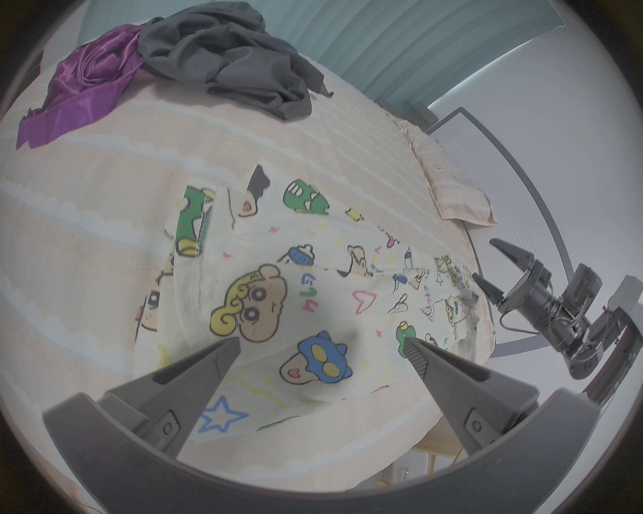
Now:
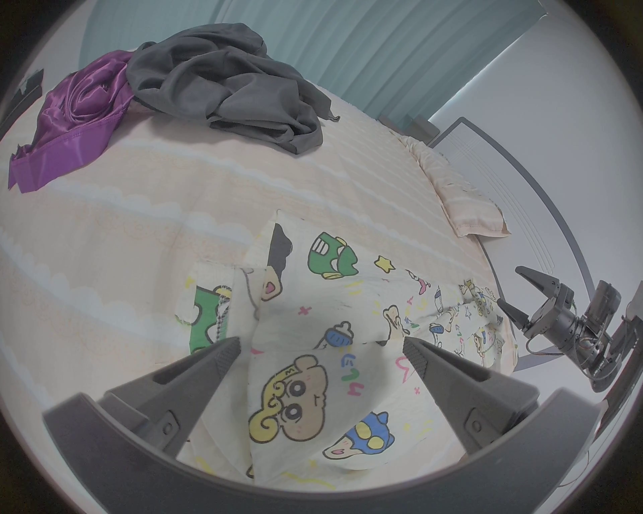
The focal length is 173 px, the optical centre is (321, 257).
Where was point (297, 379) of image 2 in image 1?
[260, 286]
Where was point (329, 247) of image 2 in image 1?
[303, 191]
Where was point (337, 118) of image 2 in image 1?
[330, 94]
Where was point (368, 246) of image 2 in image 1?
[342, 200]
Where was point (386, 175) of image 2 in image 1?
[372, 149]
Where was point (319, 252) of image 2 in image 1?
[294, 193]
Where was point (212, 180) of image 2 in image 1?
[206, 134]
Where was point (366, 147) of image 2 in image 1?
[356, 123]
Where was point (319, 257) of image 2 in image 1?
[294, 197]
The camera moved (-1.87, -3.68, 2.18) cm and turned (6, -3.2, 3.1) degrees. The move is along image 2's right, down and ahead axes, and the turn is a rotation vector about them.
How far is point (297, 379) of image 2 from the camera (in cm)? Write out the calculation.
Same point in image 1: (260, 286)
Lens distortion: too large to triangulate
Estimated depth ≈ 8.4 cm
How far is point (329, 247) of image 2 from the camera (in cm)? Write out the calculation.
Same point in image 1: (303, 191)
Lens distortion: small
With the camera's turn undone = (303, 191) rotated by (-6, 3.2, -3.1) degrees = (310, 212)
Shift in y = 212 − 247 = -35 px
Pixels from centre = 212 − 257 = -45 px
Depth = (focal length × move down − pixels from centre × move ahead) / shift = (173 × (-3.68) − (-45) × 2.18) / (-35) = (-636.64 − (-98.1)) / (-35) = -538.54 / (-35) = 15.4 cm
